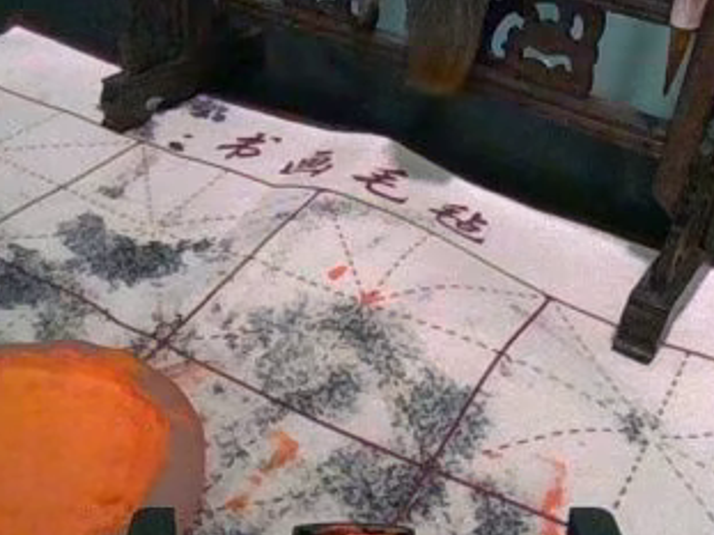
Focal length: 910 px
Q1. Point (1, 24) is how far from point (432, 281)? Answer in mm. Number only.
A1. 329

Q2. Report the point-to-point distance between point (439, 414) and point (483, 86). Answer in mm. Number only.
A2. 132

Q3. Looking at this photo, what's the depth of point (432, 281)? Answer in mm. Number only.
A3. 319

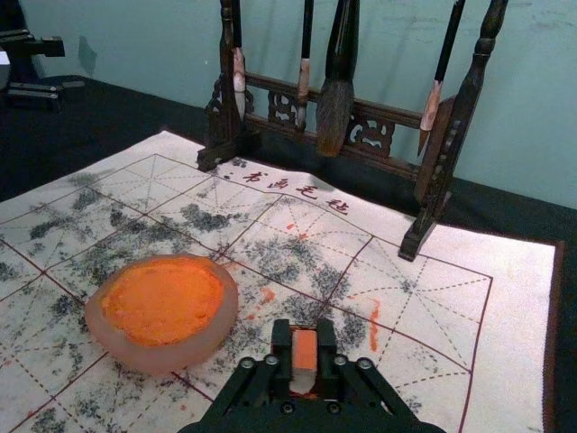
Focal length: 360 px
Q4. Point (279, 104) is how far from the small block located at (305, 351)? Answer in mm. Number only.
A4. 284

Q5. Report the point-to-point distance between point (255, 364) and point (389, 165). Answer in mm. Number only.
A5. 236

Q6. Looking at this photo, what's the depth of the small block located at (305, 351)? Answer in mm. Number only.
A6. 150

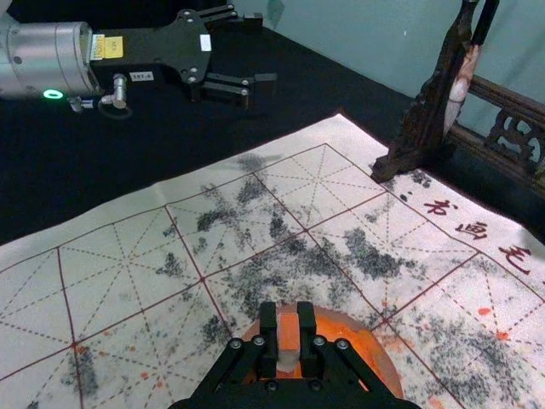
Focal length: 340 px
Q7. Point (379, 139) is how far from the small block located at (289, 331)? Answer in mm. Number only.
A7. 306

Q8. Report the point-to-point distance between point (177, 188) and point (462, 171). Answer in mm. Number only.
A8. 294

Q9. Looking at this photo, what's the depth of the small block located at (289, 331)? Answer in mm. Number only.
A9. 143

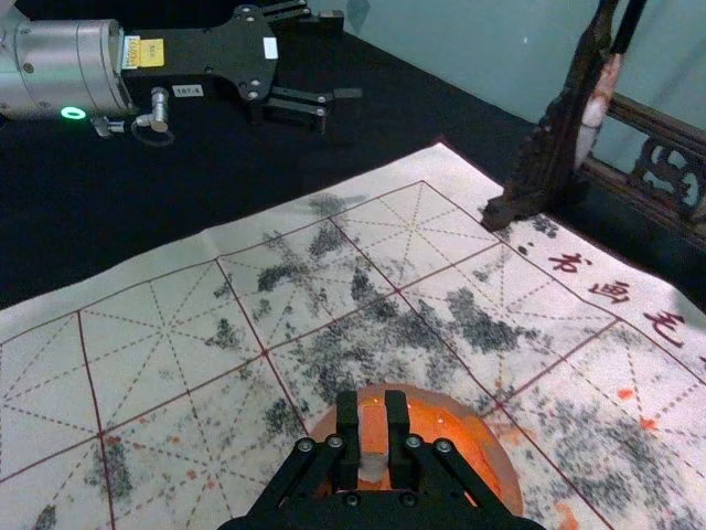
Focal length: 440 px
Q10. The small orange-ended block located at (373, 442) is how far from point (209, 395)? Answer in mm. Number only.
A10. 142

Q11. Report the point-to-point distance between point (202, 278) and point (444, 481). Answer in mm. Number only.
A11. 243

Q12. Looking at this photo, what's the depth of the small orange-ended block located at (373, 442)? Answer in mm. Number only.
A12. 141

